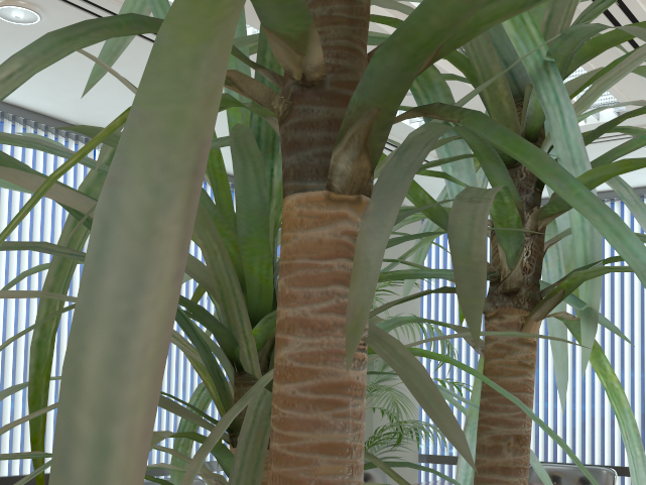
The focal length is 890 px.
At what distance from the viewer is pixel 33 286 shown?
567 centimetres

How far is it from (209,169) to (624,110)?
5.23 metres

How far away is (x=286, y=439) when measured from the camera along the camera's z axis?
0.43 m

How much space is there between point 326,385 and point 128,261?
237 mm

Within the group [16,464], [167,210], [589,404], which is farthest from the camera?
[589,404]

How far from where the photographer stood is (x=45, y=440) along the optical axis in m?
5.67

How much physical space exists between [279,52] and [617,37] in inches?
11.1

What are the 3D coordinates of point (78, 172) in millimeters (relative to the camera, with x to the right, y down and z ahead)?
(-1638, -458, 6050)

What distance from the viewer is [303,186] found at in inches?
17.6

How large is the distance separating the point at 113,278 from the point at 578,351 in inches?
300

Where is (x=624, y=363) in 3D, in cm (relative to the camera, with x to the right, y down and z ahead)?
(249, 100, 725)

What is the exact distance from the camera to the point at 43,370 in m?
0.68

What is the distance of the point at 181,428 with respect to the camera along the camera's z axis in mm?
761

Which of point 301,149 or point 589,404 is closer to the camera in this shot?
point 301,149

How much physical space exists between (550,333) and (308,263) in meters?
0.47

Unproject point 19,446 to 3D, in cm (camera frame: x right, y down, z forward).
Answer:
(-190, 127, 548)

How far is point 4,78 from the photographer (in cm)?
53

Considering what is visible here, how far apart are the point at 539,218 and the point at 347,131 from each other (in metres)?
0.24

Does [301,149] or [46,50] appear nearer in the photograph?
[301,149]

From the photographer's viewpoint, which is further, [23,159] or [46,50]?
[23,159]

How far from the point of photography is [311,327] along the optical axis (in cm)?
43

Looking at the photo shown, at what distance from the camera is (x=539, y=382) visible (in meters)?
7.62

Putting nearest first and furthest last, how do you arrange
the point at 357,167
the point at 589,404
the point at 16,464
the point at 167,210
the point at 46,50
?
the point at 167,210, the point at 357,167, the point at 46,50, the point at 16,464, the point at 589,404
